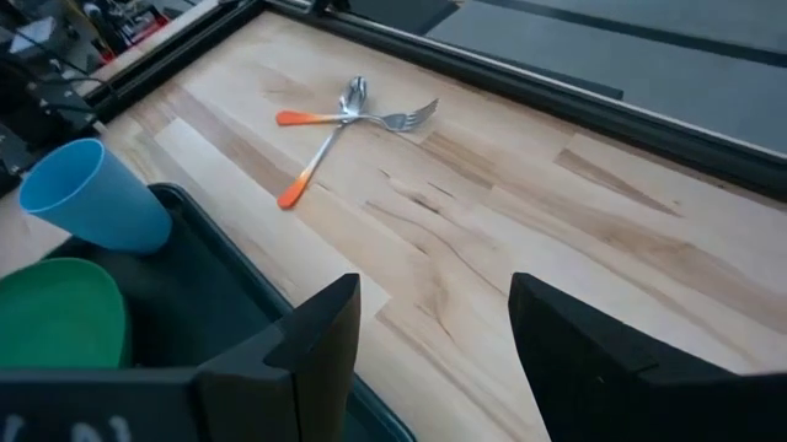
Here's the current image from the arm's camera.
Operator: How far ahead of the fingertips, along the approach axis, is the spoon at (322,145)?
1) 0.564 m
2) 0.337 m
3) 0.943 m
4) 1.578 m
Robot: 2) 0.337 m
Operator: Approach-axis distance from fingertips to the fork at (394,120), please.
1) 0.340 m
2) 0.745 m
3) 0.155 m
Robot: 1) 0.340 m
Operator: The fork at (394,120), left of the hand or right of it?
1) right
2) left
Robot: 2) left
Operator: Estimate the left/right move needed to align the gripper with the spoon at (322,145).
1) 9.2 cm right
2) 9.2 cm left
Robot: 2) 9.2 cm left
